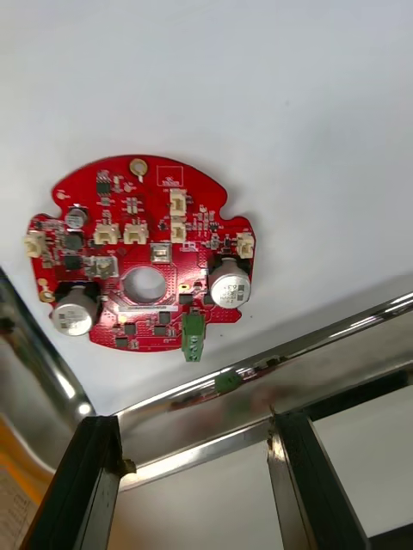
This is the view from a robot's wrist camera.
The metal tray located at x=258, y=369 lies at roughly 16.1cm from the camera.
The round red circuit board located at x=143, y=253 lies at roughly 13.7cm from the camera.
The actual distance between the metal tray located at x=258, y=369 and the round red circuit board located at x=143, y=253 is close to 7.9cm.
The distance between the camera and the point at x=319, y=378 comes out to 14.7cm.
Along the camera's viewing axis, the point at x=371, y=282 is 15.8cm out.
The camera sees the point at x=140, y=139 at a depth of 13.3cm.
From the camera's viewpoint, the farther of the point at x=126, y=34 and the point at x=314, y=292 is the point at x=314, y=292.
